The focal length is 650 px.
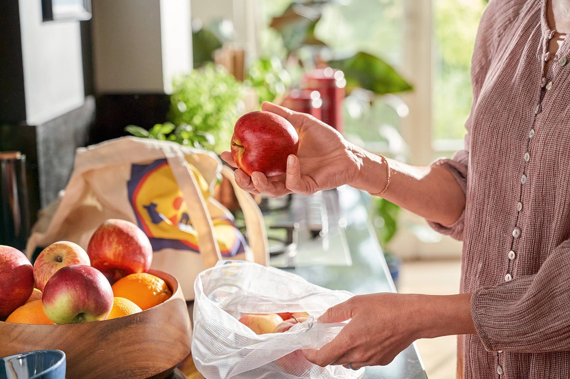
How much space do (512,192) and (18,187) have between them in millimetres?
877

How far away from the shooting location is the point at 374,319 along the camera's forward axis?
2.73 ft

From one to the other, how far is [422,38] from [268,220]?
263 centimetres

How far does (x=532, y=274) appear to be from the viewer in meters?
0.90

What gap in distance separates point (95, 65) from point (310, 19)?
1.39 meters

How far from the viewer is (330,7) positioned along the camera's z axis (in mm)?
4026

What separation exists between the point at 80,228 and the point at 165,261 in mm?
190

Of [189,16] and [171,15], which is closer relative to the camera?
[171,15]

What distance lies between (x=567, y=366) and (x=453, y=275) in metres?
3.22

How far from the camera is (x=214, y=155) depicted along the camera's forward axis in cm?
136

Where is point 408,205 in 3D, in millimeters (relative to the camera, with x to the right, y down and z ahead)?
(212, 28, 1119)

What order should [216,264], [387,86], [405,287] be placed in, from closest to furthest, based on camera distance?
[216,264]
[387,86]
[405,287]

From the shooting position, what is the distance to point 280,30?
3097mm

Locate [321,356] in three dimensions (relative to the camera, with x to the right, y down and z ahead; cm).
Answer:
(5, 22, 84)

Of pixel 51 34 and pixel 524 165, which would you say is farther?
pixel 51 34

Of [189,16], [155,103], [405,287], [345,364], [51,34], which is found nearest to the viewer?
[345,364]

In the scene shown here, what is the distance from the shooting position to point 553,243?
0.87 metres

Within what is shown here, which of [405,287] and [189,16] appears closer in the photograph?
[189,16]

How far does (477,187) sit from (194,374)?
51 cm

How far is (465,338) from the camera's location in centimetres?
104

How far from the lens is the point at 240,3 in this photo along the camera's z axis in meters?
3.97

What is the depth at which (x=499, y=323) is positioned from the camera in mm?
819

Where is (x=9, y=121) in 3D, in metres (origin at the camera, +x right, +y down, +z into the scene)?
(-0.57, -0.14, 1.33)
